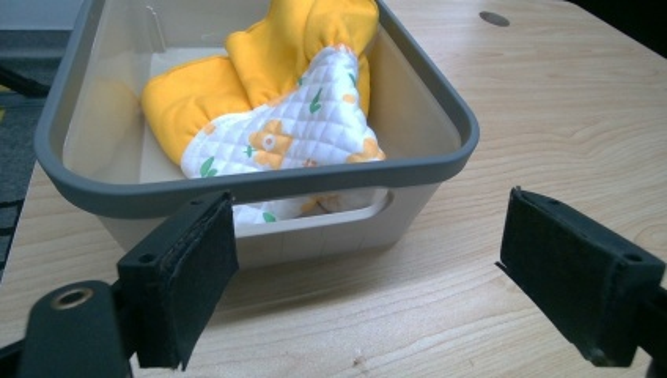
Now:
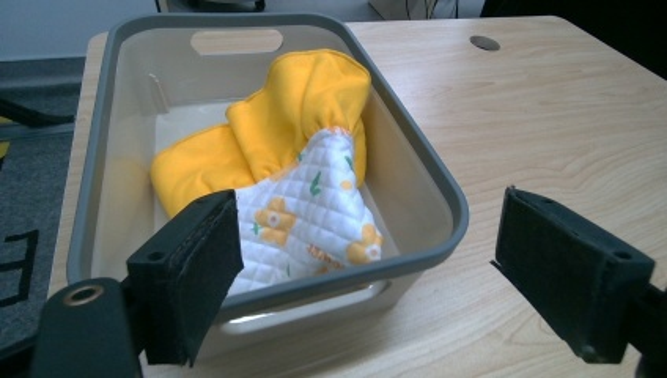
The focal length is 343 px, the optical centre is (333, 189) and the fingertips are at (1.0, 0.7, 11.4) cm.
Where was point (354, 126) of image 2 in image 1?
[360, 55]
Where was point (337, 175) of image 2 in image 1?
[339, 89]
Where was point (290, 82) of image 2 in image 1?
[294, 4]
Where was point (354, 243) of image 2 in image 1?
[354, 155]
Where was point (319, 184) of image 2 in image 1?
[320, 100]
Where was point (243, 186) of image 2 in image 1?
[238, 112]
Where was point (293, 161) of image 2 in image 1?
[293, 86]
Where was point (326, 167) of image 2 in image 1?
[328, 83]
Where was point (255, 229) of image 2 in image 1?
[249, 151]
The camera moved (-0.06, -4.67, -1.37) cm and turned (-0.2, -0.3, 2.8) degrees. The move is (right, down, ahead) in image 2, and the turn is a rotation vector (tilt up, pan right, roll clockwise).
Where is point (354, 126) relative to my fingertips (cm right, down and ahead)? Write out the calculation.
In image 1: (360, 55)
Lens distortion: small
With the camera's turn undone = (360, 55) rotated by (0.2, 0.3, -2.8) degrees = (355, 52)
Parallax in y = 52 - 126 = -74 px
Pixels from centre = 52 - 189 = -137 px
Depth = (focal length * move down - pixels from centre * move ahead) / parallax = (343 * (-4.67) - (-137) * (-1.37)) / (-74) = (-1601.81 - 187.69) / (-74) = -1789.5 / (-74) = 24.2 cm
Right of the camera = (x - centre x) * depth / focal length = (354 - 333) * 24.2 / 343 = 1.5 cm
Down from the camera = (y - centre y) * depth / focal length = (126 - 189) * 24.2 / 343 = -4.4 cm
From the fingertips = (right, down, depth) - fingertips = (1.5, -4.4, 24.2) - (1.0, 0.7, 11.4) = (0.5, -5.1, 12.8) cm
Between the fingers? no
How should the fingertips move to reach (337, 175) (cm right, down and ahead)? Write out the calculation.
In image 1: (339, 89)
Lens distortion: small
With the camera's turn undone = (339, 89) rotated by (0.2, 0.3, -2.8) degrees = (336, 87)
Parallax in y = 87 - 175 = -88 px
Pixels from centre = 87 - 189 = -102 px
Depth = (focal length * move down - pixels from centre * move ahead) / parallax = (343 * (-4.67) - (-102) * (-1.37)) / (-88) = (-1601.81 - 139.74) / (-88) = -1741.55 / (-88) = 19.8 cm
Right of the camera = (x - centre x) * depth / focal length = (337 - 333) * 19.8 / 343 = 0.2 cm
Down from the camera = (y - centre y) * depth / focal length = (175 - 189) * 19.8 / 343 = -0.8 cm
From the fingertips = (right, down, depth) - fingertips = (0.2, -0.8, 19.8) - (1.0, 0.7, 11.4) = (-0.8, -1.5, 8.4) cm
Between the fingers? no
